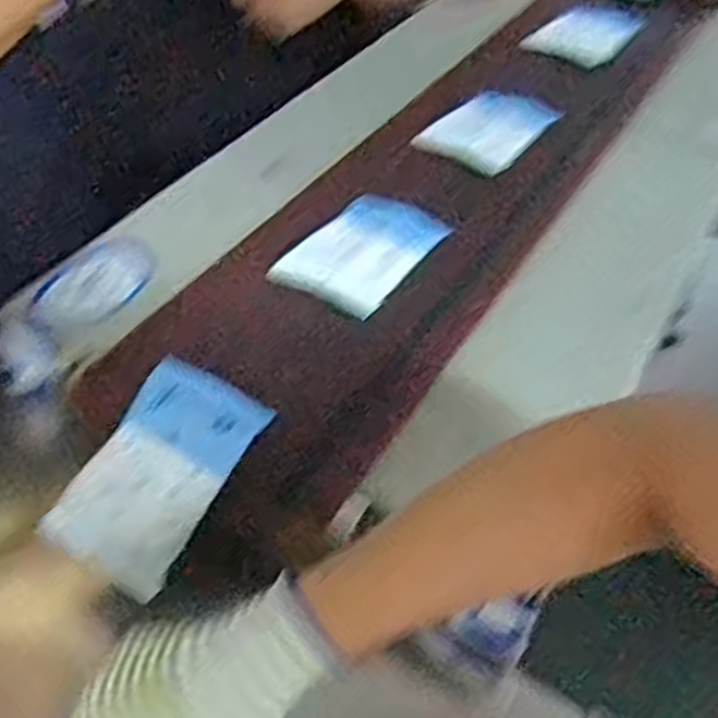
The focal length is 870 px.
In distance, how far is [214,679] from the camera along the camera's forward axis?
14.39 inches

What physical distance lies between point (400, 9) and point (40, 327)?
751 millimetres

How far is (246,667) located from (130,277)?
39.2cm

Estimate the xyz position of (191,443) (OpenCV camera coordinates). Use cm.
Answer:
(-10.5, 5.3, 53.4)

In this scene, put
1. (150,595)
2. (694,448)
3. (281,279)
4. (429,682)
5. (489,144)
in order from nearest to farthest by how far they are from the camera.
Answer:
1. (694,448)
2. (150,595)
3. (429,682)
4. (281,279)
5. (489,144)

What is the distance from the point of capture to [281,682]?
0.366 m

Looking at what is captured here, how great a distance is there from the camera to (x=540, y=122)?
86.9 cm

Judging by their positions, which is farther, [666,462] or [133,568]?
[133,568]

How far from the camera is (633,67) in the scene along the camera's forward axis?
972mm

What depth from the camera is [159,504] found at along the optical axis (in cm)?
52.1

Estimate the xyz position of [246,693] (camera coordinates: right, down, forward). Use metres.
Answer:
(-0.048, 0.144, 0.366)

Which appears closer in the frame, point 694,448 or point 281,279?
point 694,448

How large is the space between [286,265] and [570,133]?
563 mm

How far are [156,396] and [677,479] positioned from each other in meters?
0.321

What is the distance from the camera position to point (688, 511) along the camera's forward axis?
1.151ft

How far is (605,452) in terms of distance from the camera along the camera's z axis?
0.391 meters

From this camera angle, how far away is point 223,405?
1.783 feet

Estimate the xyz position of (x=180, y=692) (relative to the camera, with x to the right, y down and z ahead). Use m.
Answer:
(-0.077, 0.144, 0.365)

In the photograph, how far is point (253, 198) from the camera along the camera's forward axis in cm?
82.9

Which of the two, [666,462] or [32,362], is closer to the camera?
[666,462]

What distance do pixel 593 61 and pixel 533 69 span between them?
0.090 meters

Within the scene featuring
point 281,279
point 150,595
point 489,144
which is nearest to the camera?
point 150,595

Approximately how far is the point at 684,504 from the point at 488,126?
0.549 metres
